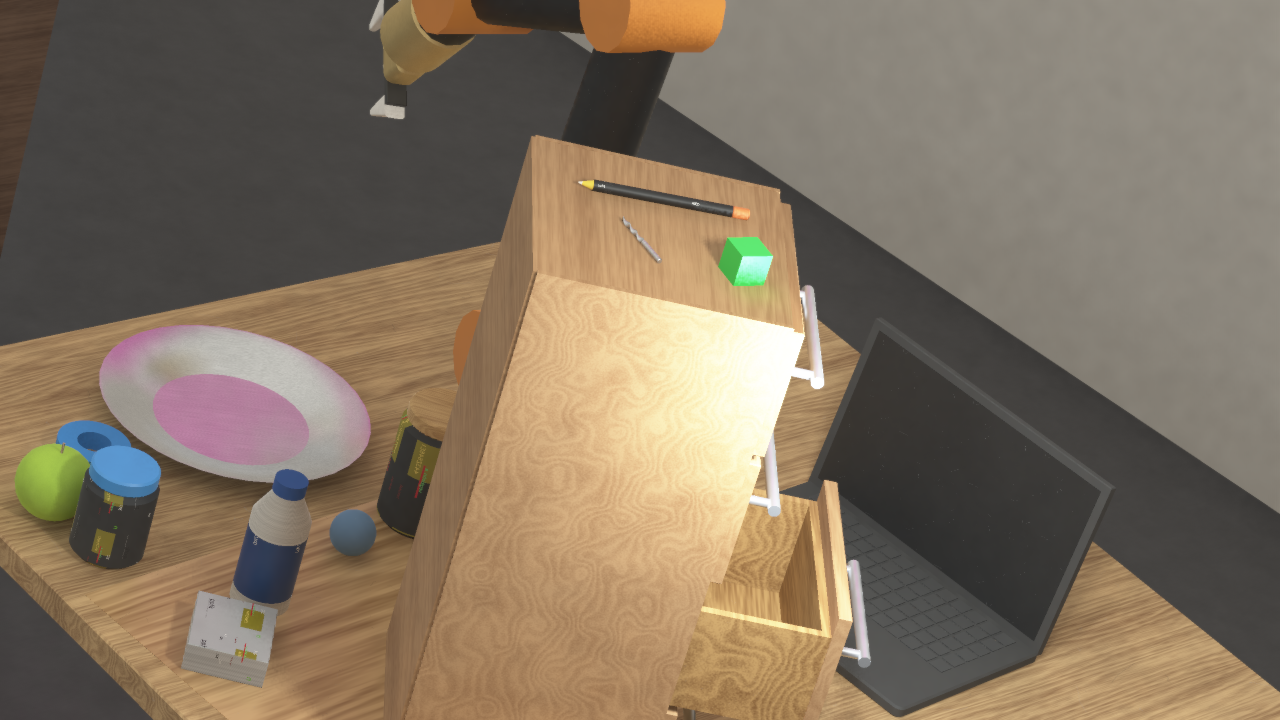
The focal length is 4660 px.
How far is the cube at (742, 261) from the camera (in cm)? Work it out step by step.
Real span: about 4.1 cm
Edges: (720, 261), (770, 261)
Span in pixels = 770 - 720 = 50 px
Depth = focal length * real span / span in pixels = 4660 * 4.1 / 50 = 382.1 cm
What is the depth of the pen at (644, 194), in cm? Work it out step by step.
Real span: about 14.6 cm
Edges: (578, 182), (749, 215)
Span in pixels = sqrt((749 - 578)^2 + (215 - 182)^2) = 174 px
Depth = focal length * real span / span in pixels = 4660 * 14.6 / 174 = 391.0 cm
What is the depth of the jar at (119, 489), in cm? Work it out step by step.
Real span: about 11.0 cm
Edges: (100, 567), (130, 447)
Span in pixels = sqrt((130 - 100)^2 + (567 - 447)^2) = 124 px
Depth = focal length * real span / span in pixels = 4660 * 11.0 / 124 = 413.4 cm
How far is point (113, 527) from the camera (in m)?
4.107
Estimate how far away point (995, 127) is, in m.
6.836
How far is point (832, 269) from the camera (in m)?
6.931
